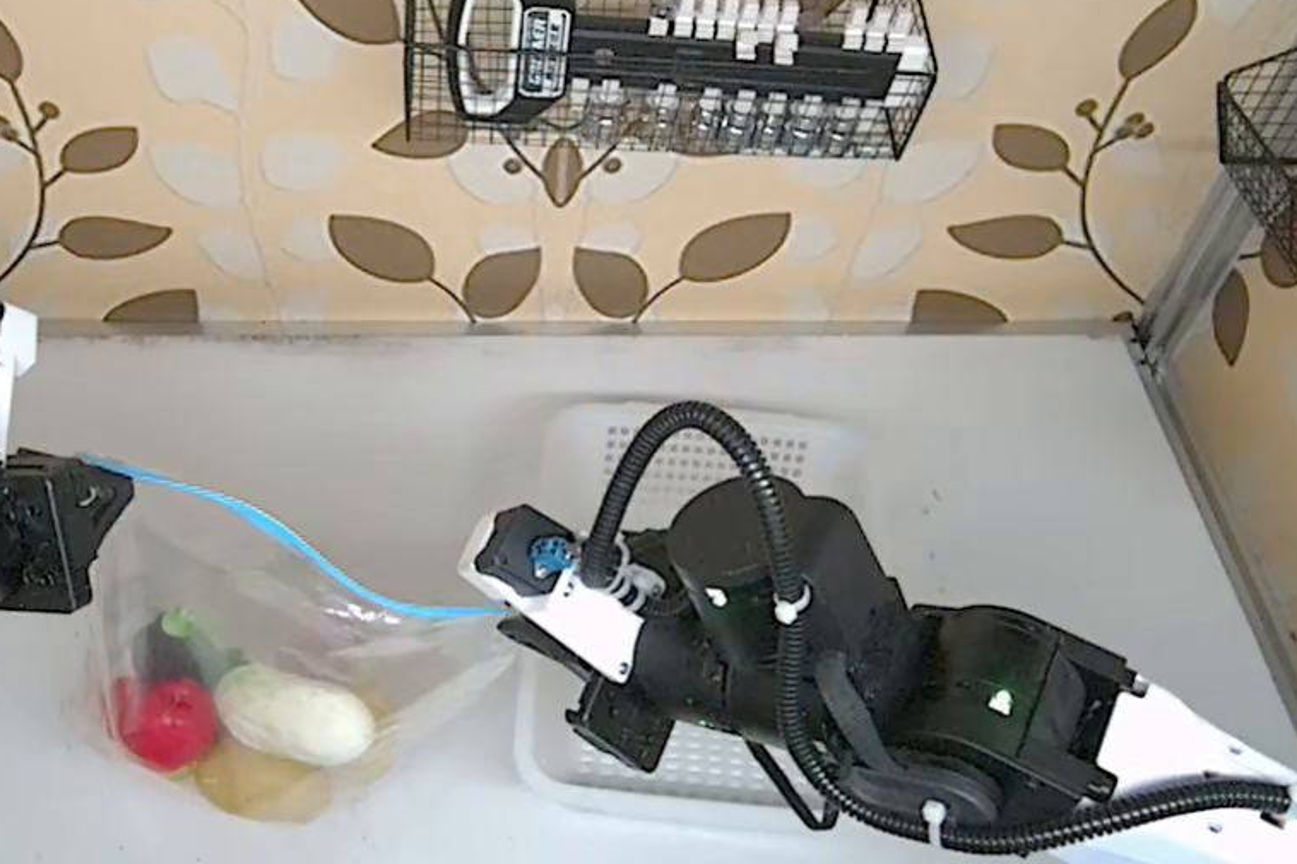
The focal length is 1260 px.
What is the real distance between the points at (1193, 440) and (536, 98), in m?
0.751
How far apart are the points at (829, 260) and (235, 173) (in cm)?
56.0
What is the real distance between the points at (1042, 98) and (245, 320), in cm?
75.4
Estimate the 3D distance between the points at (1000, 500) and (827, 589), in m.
0.719
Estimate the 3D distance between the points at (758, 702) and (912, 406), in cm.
83.0
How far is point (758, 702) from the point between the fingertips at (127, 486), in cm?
34.6
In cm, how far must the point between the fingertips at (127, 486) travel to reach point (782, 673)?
35.6
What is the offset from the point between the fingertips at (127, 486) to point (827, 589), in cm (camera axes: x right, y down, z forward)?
31.1, 3.3, -19.3
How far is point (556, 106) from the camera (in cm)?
88.2
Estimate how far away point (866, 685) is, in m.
0.481
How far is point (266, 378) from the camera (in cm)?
122.3
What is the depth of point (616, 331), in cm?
124.9
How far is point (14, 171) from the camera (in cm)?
112.4
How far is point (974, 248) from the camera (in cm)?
118.8
